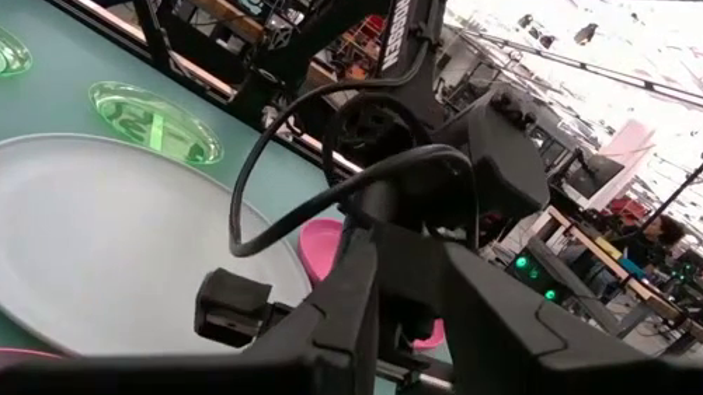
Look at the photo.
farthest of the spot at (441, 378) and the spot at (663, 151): The spot at (663, 151)
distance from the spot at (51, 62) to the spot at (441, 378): 54.5 centimetres
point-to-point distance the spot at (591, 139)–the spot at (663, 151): 66.3 centimetres
